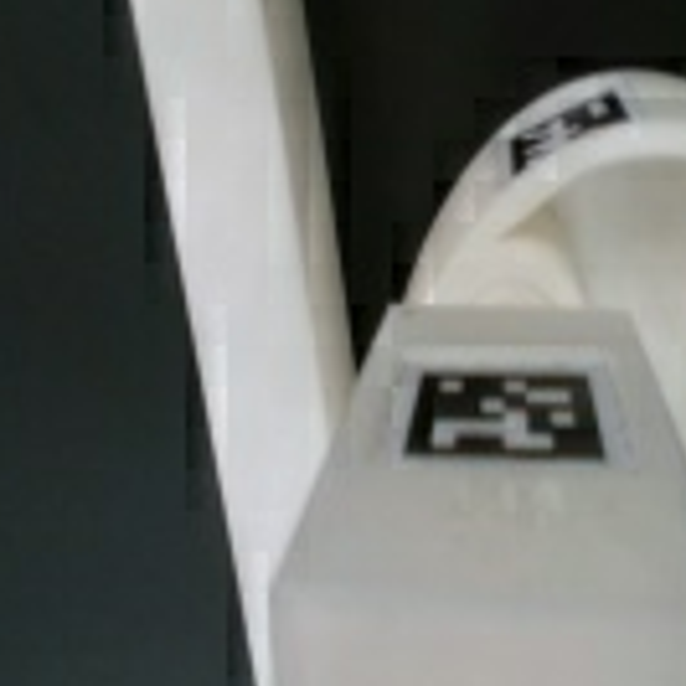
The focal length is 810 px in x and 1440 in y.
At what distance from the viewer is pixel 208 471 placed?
0.605ft

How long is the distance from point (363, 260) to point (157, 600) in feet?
0.222

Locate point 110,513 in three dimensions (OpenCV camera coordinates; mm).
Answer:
(-51, 22, 190)

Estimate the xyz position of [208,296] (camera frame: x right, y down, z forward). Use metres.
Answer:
(-0.023, -0.004, 0.143)

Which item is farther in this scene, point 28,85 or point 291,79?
point 28,85

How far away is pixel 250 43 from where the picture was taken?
13.3 centimetres

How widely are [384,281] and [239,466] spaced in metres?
0.039

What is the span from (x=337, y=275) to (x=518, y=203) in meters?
0.057

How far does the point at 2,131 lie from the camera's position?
0.175m

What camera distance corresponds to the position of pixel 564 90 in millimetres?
151

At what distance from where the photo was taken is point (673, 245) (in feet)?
0.485

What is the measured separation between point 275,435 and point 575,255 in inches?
2.25

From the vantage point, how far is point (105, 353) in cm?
18.2

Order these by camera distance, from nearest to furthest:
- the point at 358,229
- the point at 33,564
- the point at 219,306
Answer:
the point at 219,306, the point at 358,229, the point at 33,564

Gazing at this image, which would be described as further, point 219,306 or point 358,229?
point 358,229

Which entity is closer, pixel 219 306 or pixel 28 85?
pixel 219 306

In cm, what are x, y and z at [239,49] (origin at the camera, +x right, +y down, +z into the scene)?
(-1.6, -2.6, 13.3)

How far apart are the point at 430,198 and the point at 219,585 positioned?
2.79 inches

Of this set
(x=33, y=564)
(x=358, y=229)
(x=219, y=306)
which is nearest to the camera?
(x=219, y=306)

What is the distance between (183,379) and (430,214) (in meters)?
0.058

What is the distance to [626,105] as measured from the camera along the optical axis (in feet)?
0.444

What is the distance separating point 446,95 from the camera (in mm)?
160

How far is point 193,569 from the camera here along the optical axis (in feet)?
0.623
